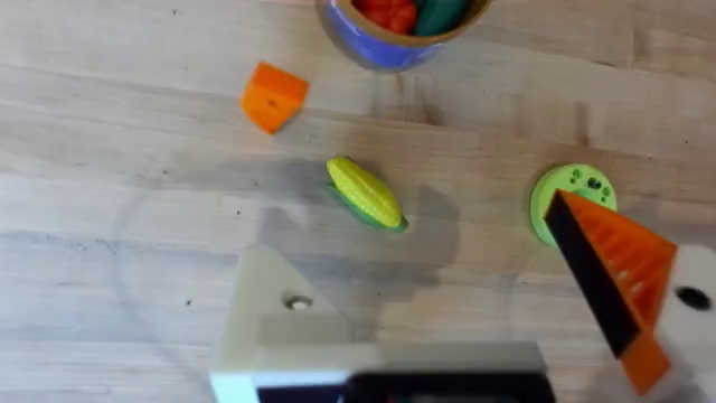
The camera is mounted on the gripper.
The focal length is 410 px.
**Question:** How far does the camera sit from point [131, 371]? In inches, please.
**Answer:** 16.7 inches

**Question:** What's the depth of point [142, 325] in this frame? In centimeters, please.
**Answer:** 42.9 centimeters

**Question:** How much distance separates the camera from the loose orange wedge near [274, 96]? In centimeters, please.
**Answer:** 42.4 centimeters

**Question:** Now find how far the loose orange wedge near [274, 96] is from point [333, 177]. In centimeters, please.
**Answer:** 10.4 centimeters

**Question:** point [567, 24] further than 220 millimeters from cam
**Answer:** yes

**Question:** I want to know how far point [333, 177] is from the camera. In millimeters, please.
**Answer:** 445 millimeters

